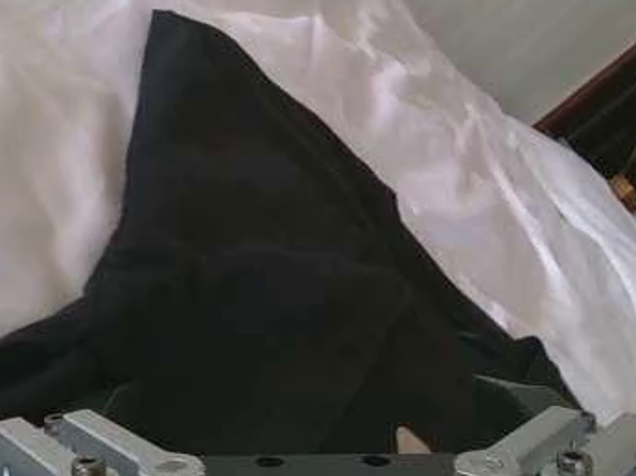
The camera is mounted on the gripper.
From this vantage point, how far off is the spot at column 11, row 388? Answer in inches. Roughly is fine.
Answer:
7 inches
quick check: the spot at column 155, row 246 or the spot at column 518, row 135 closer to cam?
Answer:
the spot at column 155, row 246
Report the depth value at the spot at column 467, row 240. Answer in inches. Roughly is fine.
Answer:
24 inches
